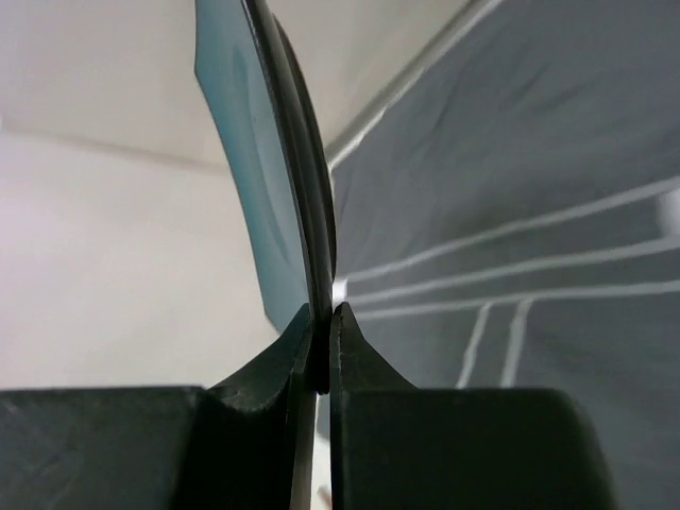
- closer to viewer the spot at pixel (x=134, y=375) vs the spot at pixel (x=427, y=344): the spot at pixel (x=427, y=344)
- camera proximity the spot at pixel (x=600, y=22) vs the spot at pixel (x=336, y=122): the spot at pixel (x=600, y=22)
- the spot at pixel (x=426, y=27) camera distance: 18.5in
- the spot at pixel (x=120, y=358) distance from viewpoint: 29.7in
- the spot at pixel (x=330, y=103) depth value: 24.7in
